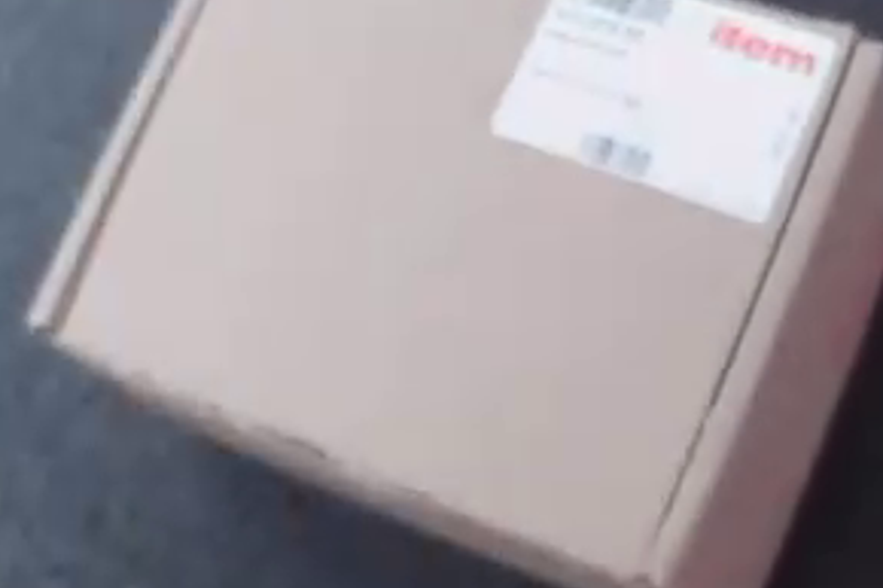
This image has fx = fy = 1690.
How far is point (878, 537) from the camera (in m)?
0.413
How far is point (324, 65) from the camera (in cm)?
39.7
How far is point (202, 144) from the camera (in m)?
0.400
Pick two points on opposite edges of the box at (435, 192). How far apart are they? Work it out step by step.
Real size ~ 19.3 cm
Edges: (143, 70), (850, 367)
Apparent size = sqrt((850 - 143)**2 + (367 - 70)**2) = 767 px
